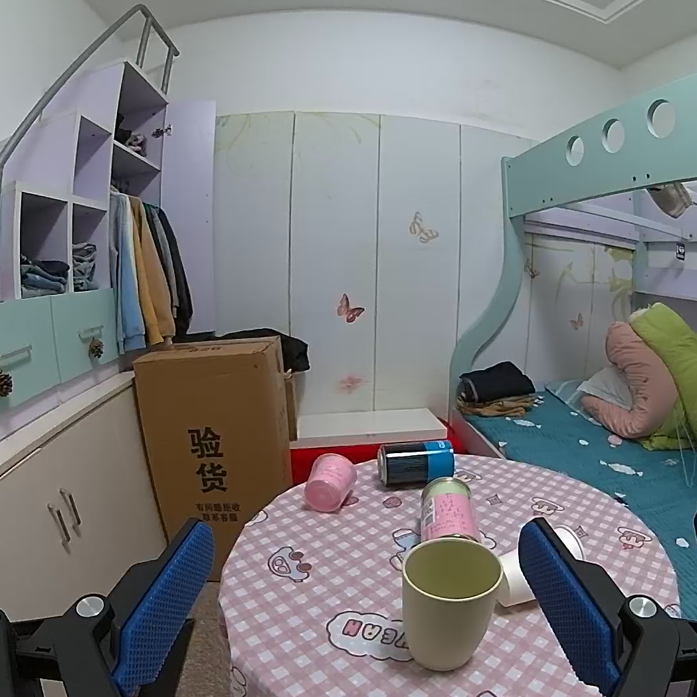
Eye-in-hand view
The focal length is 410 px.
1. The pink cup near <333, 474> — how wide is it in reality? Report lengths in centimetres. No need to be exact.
Maybe 6 centimetres.
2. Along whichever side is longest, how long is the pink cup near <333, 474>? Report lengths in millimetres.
Roughly 87 millimetres at its longest.
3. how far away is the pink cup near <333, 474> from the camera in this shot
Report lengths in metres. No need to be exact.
Estimated at 0.57 metres.
